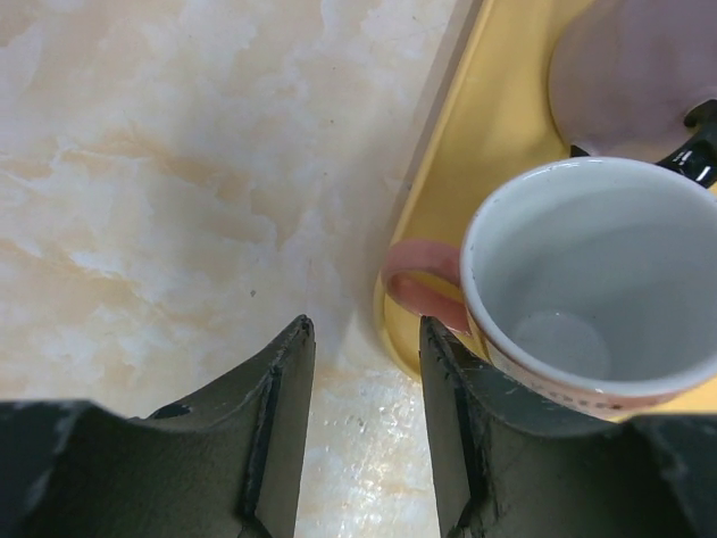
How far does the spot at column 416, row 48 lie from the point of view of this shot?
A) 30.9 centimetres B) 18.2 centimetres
B
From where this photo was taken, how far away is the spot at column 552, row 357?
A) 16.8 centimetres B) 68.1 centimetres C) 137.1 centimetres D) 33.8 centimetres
A
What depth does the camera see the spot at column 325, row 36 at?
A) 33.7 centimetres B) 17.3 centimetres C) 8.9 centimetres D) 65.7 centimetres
B
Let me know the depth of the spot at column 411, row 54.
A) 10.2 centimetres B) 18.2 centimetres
B
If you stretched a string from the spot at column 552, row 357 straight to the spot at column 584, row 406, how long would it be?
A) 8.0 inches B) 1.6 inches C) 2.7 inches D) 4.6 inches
C
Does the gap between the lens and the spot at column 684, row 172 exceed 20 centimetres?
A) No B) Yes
A
